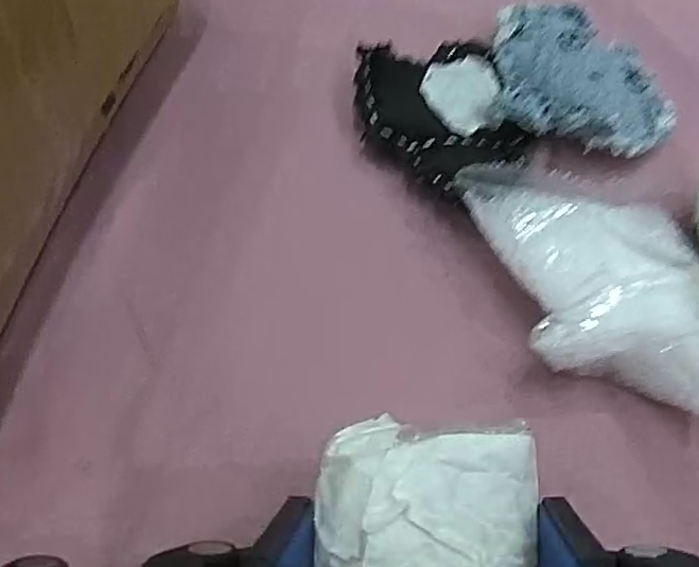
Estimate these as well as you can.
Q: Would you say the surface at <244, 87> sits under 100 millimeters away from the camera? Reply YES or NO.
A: NO.
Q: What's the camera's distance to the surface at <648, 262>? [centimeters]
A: Approx. 19.7 centimeters.
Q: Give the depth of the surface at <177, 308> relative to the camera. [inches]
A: Approx. 8.3 inches.
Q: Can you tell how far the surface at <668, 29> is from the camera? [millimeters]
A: Approx. 278 millimeters.
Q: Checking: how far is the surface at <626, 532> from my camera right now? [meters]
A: Approx. 0.188 meters.
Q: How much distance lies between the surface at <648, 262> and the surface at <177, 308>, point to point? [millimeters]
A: Approx. 126 millimeters.
